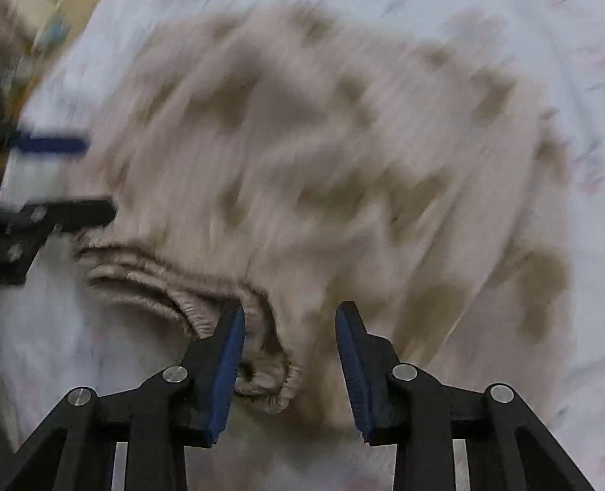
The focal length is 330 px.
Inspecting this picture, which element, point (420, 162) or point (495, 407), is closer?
point (495, 407)

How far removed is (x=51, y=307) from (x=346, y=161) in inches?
9.80

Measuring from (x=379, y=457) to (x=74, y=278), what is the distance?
0.237 metres

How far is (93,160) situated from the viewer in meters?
0.223

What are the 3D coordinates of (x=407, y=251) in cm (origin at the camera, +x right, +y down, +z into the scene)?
(5.1, 0.3, 15.3)

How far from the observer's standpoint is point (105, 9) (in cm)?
29.1

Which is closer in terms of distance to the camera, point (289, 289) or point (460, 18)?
point (289, 289)

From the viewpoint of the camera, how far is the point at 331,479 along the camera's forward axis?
0.143 meters

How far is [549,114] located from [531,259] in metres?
0.105

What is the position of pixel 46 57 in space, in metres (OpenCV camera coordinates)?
(-1.501, -1.090, 1.243)

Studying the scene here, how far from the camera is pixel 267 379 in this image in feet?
0.493

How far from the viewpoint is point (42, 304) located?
210 millimetres

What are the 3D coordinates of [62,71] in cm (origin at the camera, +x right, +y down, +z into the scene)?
(-28.0, -20.1, 26.7)

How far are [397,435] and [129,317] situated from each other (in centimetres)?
17.5

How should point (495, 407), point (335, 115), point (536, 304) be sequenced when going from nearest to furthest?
point (495, 407) → point (536, 304) → point (335, 115)

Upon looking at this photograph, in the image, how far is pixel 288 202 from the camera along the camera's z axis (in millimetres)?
171

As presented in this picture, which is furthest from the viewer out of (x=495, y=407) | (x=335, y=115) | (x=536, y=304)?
(x=335, y=115)

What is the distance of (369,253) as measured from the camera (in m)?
0.156

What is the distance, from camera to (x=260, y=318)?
158 millimetres

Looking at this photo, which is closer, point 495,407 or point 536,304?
point 495,407

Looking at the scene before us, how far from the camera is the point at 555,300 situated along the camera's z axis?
0.137 metres

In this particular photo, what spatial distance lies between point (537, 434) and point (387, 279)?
4.07 inches

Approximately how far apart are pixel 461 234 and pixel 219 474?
190 millimetres
